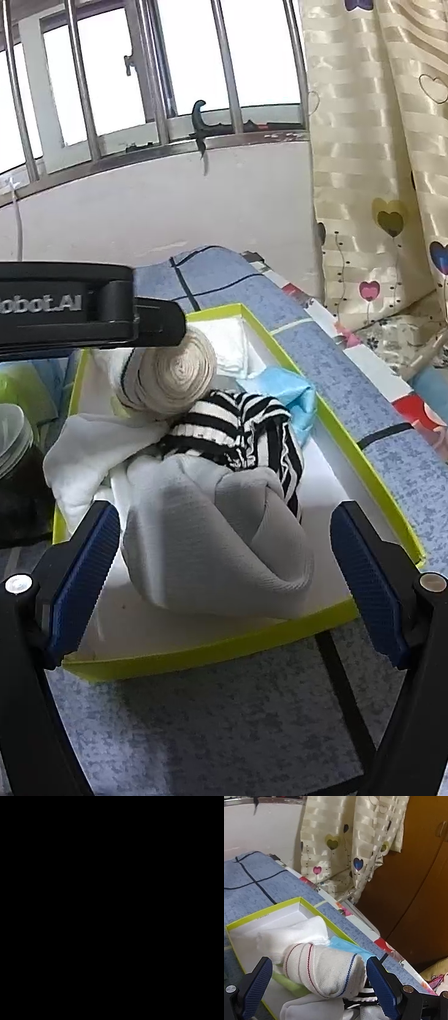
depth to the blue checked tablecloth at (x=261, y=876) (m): 0.359
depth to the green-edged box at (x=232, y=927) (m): 0.184
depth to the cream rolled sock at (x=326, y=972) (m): 0.116
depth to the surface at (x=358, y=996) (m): 0.129
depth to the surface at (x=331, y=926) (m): 0.242
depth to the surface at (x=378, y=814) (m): 0.612
